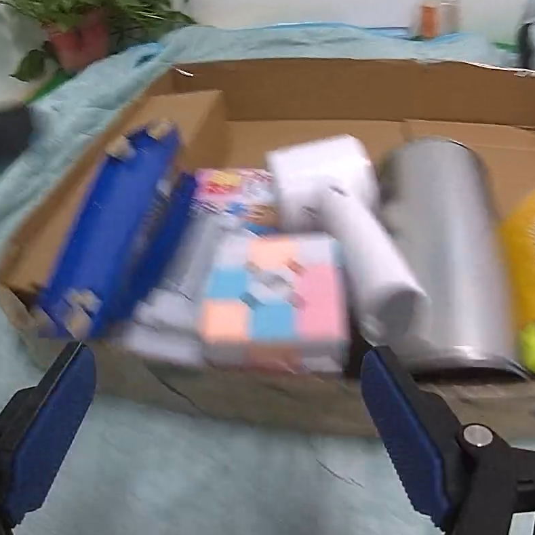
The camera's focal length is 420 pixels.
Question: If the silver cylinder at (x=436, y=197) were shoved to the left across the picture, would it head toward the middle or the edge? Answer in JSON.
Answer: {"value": "the middle"}

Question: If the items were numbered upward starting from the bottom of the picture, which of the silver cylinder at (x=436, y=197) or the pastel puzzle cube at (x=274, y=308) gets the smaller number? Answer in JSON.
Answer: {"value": "the pastel puzzle cube"}

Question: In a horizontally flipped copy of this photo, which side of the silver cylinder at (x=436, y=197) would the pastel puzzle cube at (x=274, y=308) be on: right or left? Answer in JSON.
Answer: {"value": "right"}

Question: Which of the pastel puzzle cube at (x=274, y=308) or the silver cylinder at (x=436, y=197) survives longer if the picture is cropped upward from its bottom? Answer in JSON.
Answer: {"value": "the silver cylinder"}

